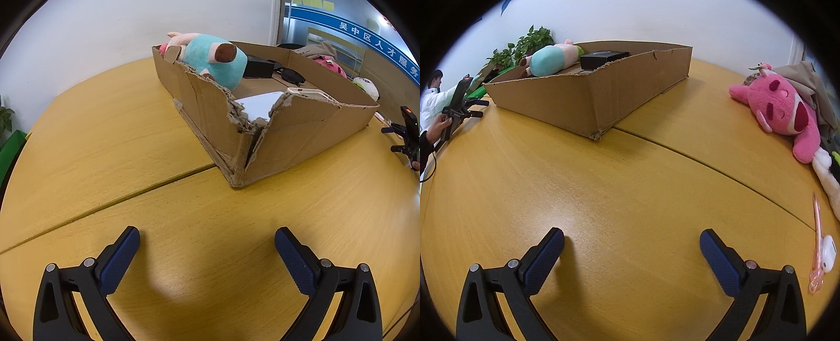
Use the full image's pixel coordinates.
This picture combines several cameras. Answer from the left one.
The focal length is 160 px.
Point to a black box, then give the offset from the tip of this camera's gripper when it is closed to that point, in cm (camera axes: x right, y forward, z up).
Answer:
(259, 68), offset (11.3, 14.7, 27.9)

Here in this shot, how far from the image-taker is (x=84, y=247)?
0.318ft

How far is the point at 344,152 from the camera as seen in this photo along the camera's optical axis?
17.3 centimetres

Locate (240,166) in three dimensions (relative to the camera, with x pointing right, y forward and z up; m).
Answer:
(0.022, 0.103, 0.009)

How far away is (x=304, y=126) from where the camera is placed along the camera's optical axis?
0.275 ft

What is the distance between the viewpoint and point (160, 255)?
100 millimetres

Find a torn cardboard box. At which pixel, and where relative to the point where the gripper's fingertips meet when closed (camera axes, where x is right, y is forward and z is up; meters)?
(302,136), offset (0.067, -0.034, 0.065)

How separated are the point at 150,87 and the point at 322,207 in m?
0.357

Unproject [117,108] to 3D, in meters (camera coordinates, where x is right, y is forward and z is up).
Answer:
(-0.158, 0.230, 0.125)

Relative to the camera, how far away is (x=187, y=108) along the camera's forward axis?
0.551ft

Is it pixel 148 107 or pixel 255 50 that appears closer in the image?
pixel 148 107

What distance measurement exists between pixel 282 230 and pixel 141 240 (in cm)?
10.0

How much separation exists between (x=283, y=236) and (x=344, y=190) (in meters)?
0.115

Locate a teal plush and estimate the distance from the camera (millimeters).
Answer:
(217, 60), 154 millimeters

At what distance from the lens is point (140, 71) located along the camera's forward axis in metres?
0.395

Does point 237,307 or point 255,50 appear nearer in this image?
point 237,307

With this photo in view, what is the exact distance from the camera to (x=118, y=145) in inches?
6.63

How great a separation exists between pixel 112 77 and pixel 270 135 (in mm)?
584

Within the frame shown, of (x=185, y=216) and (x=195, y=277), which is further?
(x=185, y=216)

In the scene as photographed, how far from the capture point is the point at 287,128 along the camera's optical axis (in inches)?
3.11
